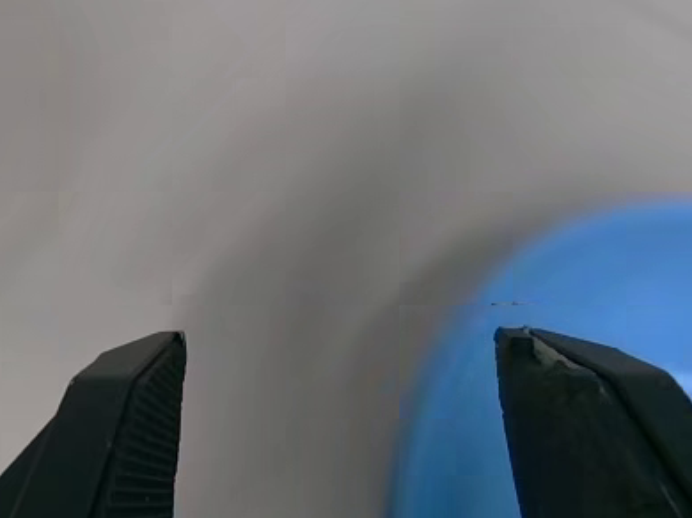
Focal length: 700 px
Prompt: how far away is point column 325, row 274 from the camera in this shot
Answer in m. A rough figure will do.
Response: 0.18 m

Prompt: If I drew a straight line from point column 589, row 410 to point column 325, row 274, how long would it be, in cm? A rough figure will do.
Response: 11 cm

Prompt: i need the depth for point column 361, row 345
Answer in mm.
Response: 169 mm

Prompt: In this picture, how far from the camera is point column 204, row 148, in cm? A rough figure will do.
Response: 18 cm

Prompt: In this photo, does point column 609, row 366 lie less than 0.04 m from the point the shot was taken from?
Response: no

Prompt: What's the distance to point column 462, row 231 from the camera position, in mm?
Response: 190 mm

